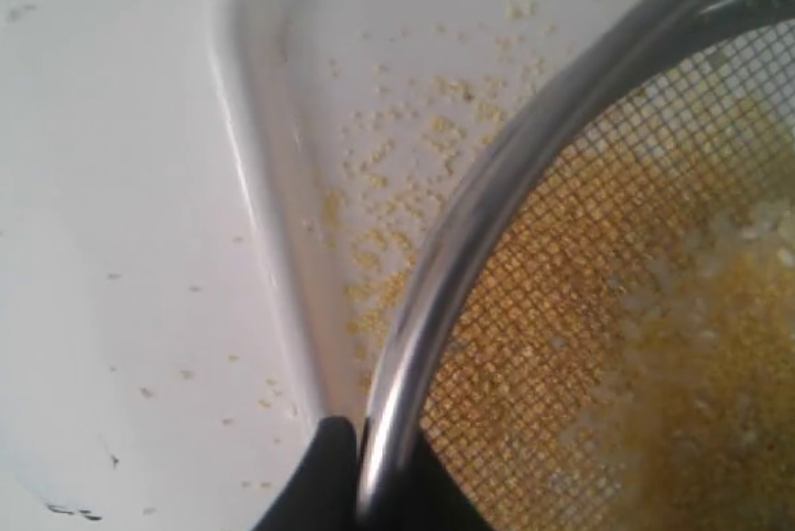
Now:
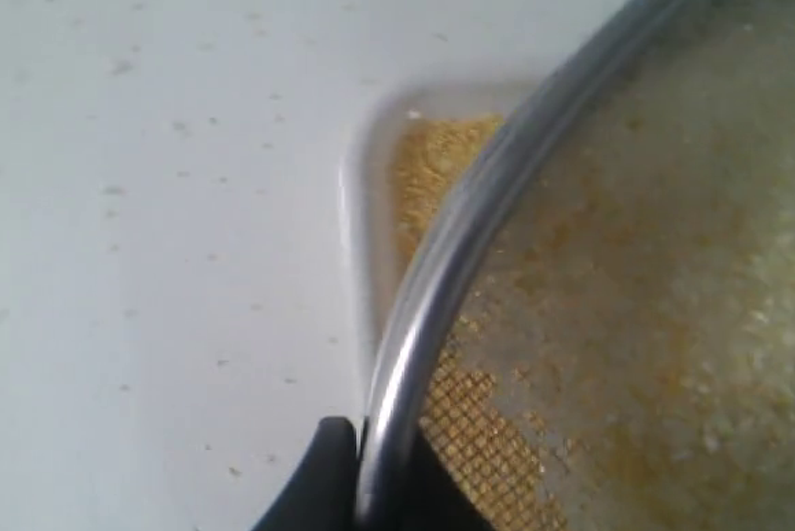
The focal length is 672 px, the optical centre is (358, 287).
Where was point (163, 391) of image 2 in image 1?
[55, 310]
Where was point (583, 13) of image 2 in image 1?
out of view
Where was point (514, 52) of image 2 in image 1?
out of view
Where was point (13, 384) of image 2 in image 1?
out of view
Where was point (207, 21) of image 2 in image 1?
out of view
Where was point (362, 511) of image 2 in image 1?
on the gripper
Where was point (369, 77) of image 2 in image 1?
out of view
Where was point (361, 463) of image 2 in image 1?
on the gripper
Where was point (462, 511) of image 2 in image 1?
on the gripper
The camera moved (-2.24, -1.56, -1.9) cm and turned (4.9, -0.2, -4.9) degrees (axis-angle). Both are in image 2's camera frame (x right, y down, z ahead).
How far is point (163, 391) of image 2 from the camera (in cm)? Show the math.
In image 1: (55, 310)
Lens distortion: small
Without the rotation = (55, 310) rotated by (-4.9, 0.2, 4.9) degrees = (53, 342)
Parallax in x = 53 − 163 = -110 px
Pixels from centre = 53 − 358 = -305 px
Depth = (focal length × move right − pixels from centre × move ahead) / parallax = (672 × (-2.24) − (-305) × (-1.9)) / (-110) = (-1505.28 − 579.5) / (-110) = -2084.78 / (-110) = 19.0 cm
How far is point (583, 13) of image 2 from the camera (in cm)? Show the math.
In image 1: out of view, so can't triangulate
Estimated depth ≈ 21.3 cm
